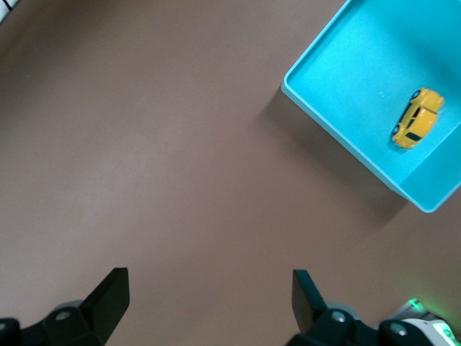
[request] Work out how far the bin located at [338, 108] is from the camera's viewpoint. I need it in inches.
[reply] 20.0in
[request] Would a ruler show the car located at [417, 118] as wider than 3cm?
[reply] Yes
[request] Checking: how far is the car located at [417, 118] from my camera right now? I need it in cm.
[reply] 47.7cm
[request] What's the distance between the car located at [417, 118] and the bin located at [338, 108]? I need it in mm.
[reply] 132mm
